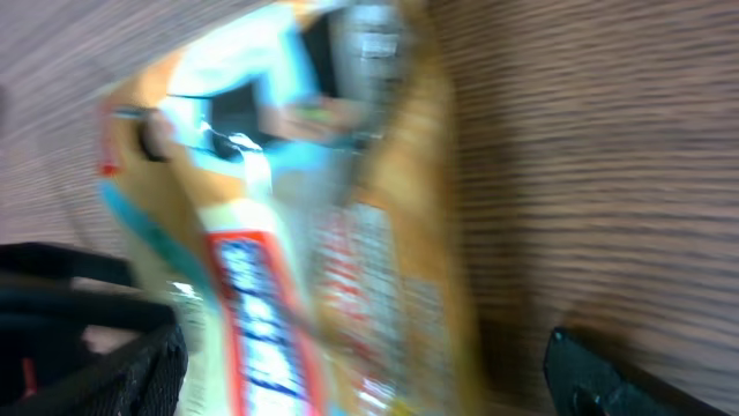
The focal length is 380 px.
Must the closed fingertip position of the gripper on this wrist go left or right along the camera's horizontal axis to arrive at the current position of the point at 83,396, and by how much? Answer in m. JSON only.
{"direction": "left", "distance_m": 0.047}

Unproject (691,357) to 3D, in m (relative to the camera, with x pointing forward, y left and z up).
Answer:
(0.084, -0.074, -0.034)

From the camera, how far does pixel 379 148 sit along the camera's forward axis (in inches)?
3.88

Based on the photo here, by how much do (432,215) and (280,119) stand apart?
0.050 meters

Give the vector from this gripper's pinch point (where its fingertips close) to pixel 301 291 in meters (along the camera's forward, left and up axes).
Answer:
(0.017, 0.019, 0.009)

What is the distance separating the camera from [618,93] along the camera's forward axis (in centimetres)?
8.8

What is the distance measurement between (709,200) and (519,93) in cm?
4.8

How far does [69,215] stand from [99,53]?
97mm

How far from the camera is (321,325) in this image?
0.365 feet

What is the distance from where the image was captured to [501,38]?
0.100m

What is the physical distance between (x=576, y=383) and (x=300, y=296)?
0.074m

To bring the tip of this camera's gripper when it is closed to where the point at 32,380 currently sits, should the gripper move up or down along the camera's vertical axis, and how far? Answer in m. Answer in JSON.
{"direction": "down", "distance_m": 0.030}

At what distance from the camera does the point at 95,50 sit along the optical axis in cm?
19.7

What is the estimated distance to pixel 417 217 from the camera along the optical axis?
0.323ft

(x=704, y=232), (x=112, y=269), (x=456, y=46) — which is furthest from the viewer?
(x=112, y=269)

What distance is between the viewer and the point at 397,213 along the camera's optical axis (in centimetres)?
9.9

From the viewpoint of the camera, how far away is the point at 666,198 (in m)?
0.085

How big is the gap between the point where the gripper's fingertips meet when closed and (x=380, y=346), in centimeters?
1.1

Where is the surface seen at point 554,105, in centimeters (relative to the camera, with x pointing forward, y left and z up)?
(9.5, -4.8, 2.6)

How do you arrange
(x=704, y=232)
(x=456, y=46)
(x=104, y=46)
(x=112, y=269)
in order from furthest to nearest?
(x=104, y=46) > (x=112, y=269) > (x=456, y=46) > (x=704, y=232)

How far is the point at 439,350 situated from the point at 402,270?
0.024 meters

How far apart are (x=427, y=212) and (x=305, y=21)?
60mm

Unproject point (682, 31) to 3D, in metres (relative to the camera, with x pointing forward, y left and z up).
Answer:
(0.082, -0.070, 0.039)

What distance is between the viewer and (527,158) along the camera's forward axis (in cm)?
9.9

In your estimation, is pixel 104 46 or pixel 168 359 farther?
pixel 104 46

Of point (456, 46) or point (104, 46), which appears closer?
point (456, 46)

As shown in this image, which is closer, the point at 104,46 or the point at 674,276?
the point at 674,276
